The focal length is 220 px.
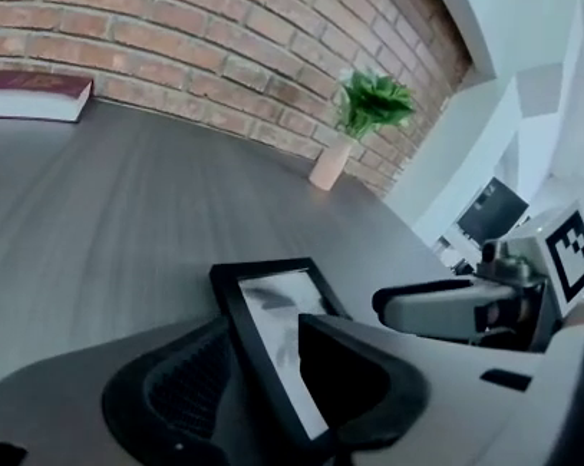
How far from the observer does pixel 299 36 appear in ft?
1.276

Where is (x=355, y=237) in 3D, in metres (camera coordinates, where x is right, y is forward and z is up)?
(0.111, 0.378, -0.008)

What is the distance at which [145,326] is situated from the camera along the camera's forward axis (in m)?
0.115

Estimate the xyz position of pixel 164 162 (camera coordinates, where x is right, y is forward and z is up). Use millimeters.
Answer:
(-176, 258, 97)

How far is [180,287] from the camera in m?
0.149

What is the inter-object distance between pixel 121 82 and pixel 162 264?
0.435 meters

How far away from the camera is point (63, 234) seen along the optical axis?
0.381ft

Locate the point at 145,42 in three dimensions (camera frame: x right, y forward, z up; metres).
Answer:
(-0.275, 0.271, 0.372)

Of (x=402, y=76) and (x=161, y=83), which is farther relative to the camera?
(x=402, y=76)

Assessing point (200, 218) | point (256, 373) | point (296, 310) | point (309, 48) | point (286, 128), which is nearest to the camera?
point (256, 373)

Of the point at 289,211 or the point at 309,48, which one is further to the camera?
the point at 309,48

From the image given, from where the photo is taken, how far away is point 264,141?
21.48 inches

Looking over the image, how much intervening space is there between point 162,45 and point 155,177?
0.322 metres

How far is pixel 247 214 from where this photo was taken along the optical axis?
0.877 feet

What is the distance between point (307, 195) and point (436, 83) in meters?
0.747

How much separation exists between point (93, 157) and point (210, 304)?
0.764 feet

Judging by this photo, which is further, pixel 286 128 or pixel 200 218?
pixel 286 128

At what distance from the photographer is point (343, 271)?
277 millimetres

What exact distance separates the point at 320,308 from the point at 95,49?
0.582 metres

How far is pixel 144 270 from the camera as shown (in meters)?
0.141

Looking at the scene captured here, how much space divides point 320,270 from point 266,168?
0.253m

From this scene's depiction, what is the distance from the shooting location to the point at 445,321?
5.22 inches

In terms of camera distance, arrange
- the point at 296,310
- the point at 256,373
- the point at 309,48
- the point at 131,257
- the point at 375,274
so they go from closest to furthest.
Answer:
the point at 256,373
the point at 131,257
the point at 296,310
the point at 375,274
the point at 309,48
